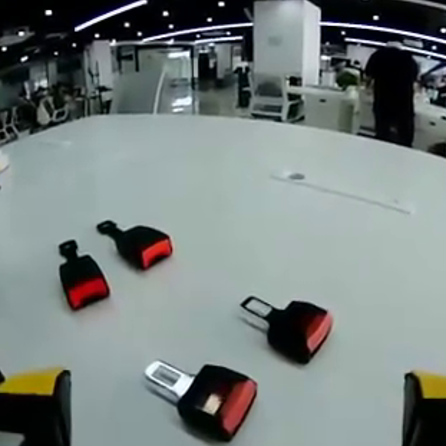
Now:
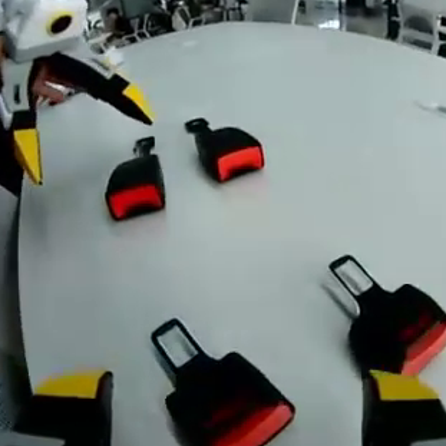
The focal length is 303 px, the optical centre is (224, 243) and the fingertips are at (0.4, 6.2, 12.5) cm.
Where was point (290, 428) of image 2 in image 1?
[257, 397]
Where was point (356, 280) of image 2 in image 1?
[260, 309]
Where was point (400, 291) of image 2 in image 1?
[290, 307]
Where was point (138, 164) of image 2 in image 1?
[76, 264]
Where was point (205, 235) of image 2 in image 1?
[148, 307]
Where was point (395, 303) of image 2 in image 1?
[290, 314]
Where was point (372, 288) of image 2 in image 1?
[272, 311]
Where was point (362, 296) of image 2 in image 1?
[268, 316]
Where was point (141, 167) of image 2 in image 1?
[80, 266]
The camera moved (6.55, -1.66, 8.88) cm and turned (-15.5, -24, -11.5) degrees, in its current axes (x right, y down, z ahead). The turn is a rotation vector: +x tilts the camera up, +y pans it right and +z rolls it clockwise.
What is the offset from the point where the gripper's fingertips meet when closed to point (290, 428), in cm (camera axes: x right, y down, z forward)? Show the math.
In image 1: (257, 397)
Lens distortion: large, but it mostly cancels out here
Corrected for the turn = (257, 397) rotated by (15.5, 24, 11.5) degrees = (363, 332)
Parallax in y = 332 - 428 = -96 px
Pixels from centre = 332 - 243 = 89 px
Depth = (focal length × move down - pixels from centre × move ahead) / parallax = (303 × (-1.66) - 89 × 8.88) / (-96) = (-502.98 - 790.32) / (-96) = -1293.3 / (-96) = 13.5 cm
Right of the camera ≈ 3.5 cm
Down from the camera ≈ 9.7 cm
From the fingertips = (right, down, depth) - fingertips = (3.5, 9.7, 13.5) - (0.4, 6.2, 12.5) = (3.1, 3.5, 1.0) cm
Would closing now pinch that exact spot? no
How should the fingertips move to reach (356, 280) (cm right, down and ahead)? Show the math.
In image 1: (260, 309)
Lens distortion: too large to triangulate
Estimated depth ≈ 18.1 cm
Right of the camera ≈ 8.5 cm
Down from the camera ≈ 2.4 cm
From the fingertips = (right, down, depth) - fingertips = (8.5, 2.4, 18.1) - (0.4, 6.2, 12.5) = (8.1, -3.8, 5.6) cm
Would closing now pinch that exact spot? no
